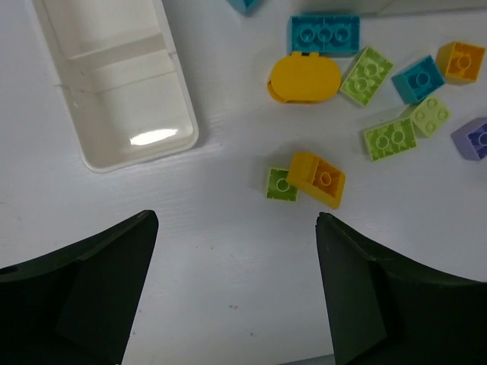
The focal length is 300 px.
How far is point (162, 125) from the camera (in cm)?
29.4
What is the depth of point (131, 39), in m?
0.279
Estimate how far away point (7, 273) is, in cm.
7.3
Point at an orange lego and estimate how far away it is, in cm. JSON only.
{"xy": [459, 60], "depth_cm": 28.2}
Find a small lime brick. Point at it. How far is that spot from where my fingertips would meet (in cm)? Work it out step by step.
Where the fingertips would meet: pixel (231, 218), depth ~ 14.9 cm
Small lime brick: pixel (279, 190), depth ~ 28.9 cm
Ahead = object depth - fingertip depth = 28.9 - 14.9 = 14.0 cm
Right of the fingertips ~ 4.1 cm
Down from the fingertips ~ -1.2 cm
Distance = sqrt(ahead**2 + right**2 + down**2) = sqrt(14.0**2 + 4.1**2 + (-1.2)**2) = 14.6 cm
